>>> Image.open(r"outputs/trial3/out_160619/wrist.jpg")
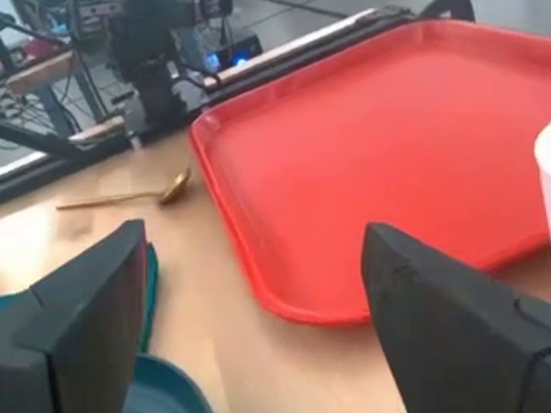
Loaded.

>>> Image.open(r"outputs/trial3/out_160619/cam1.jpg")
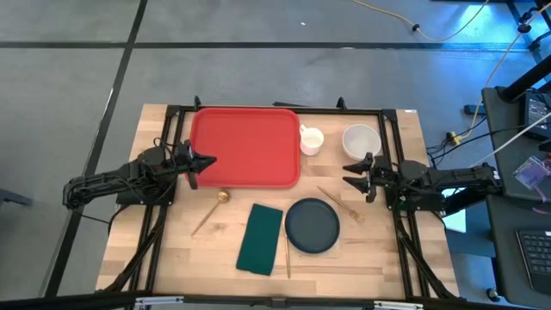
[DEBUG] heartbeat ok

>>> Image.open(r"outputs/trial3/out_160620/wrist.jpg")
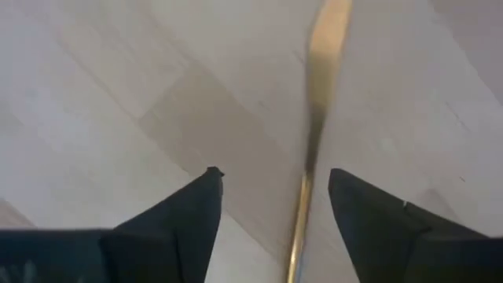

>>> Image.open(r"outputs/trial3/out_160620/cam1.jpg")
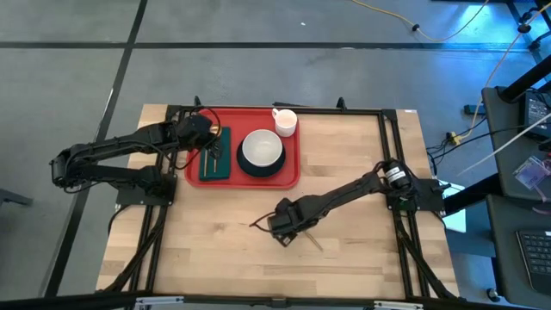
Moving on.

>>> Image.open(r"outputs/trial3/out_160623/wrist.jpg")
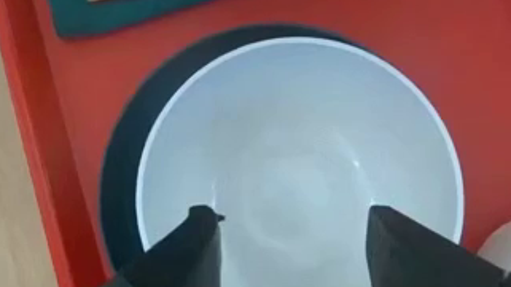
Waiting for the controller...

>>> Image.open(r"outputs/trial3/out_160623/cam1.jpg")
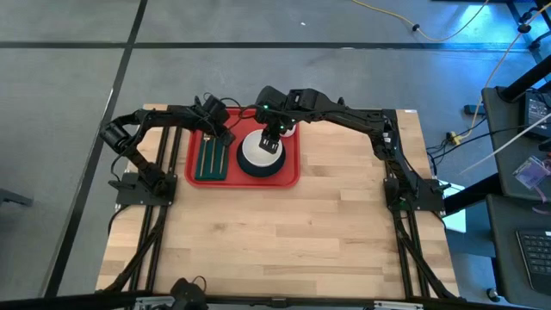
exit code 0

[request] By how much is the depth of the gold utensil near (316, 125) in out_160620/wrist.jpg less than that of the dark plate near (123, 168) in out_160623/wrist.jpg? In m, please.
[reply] 0.167 m.
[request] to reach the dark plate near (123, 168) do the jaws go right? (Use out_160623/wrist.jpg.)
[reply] No.
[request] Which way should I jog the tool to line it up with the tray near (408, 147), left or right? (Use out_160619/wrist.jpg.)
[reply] Right.
